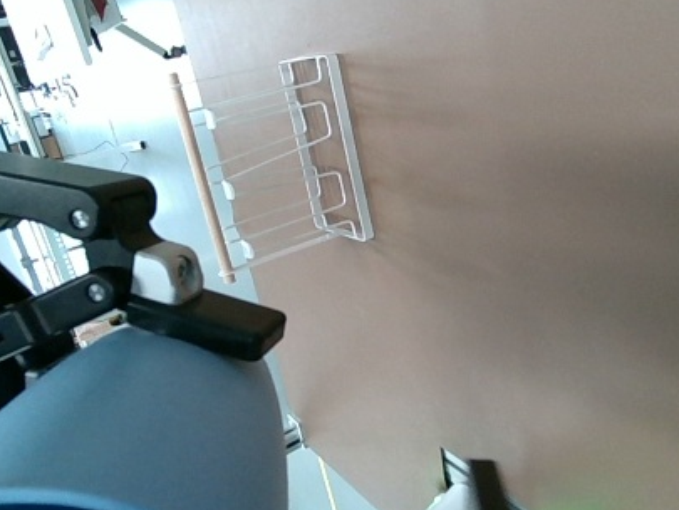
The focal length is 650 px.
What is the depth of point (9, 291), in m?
0.23
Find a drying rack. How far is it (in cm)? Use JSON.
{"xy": [267, 135], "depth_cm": 98.8}
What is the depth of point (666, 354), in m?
0.49
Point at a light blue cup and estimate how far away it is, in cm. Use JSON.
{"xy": [151, 433], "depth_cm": 13.2}
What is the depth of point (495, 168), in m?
0.59
